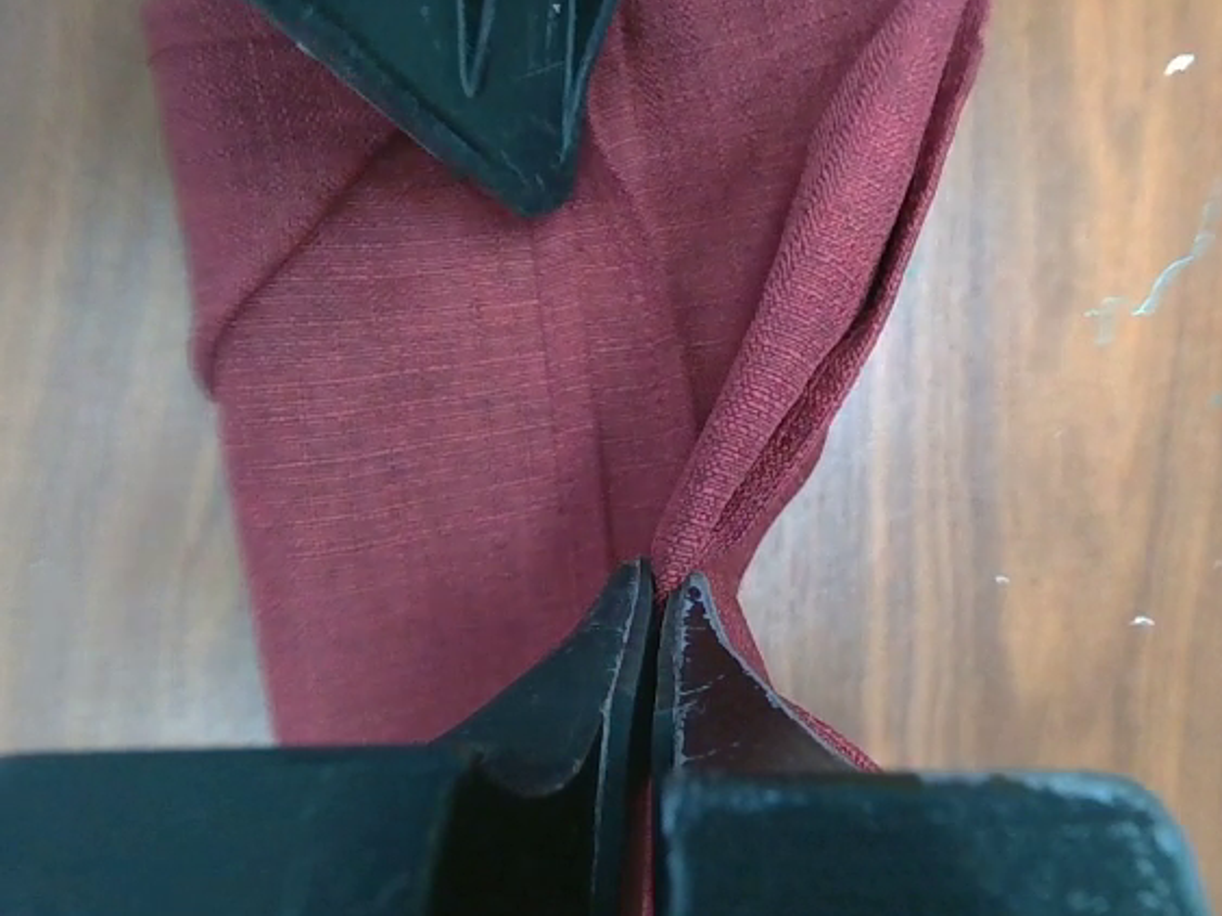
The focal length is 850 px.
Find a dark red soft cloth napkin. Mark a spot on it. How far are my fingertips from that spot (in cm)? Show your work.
Where the fingertips would meet: pixel (661, 589), depth ≈ 14.8 cm
Dark red soft cloth napkin: pixel (485, 404), depth ≈ 17.7 cm
Ahead = object depth - fingertip depth = 17.7 - 14.8 = 2.9 cm
Right of the fingertips ≈ -3.9 cm
Down from the fingertips ≈ -3.4 cm
Distance = sqrt(ahead^2 + right^2 + down^2) = sqrt(2.9^2 + (-3.9)^2 + (-3.4)^2) = 5.9 cm
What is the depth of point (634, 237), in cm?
18.0
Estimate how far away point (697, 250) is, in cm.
17.9
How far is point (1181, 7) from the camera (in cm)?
22.6
